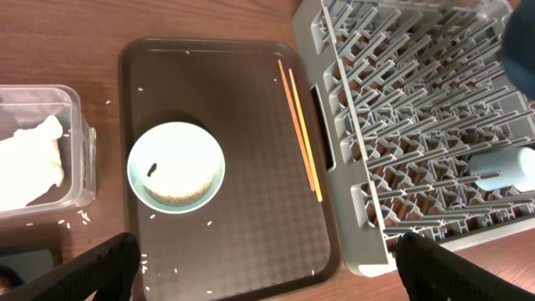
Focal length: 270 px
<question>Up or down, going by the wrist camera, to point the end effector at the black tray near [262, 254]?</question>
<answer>It's down.</answer>
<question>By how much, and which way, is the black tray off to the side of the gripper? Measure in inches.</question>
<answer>Best guess: 0.4in left.</answer>
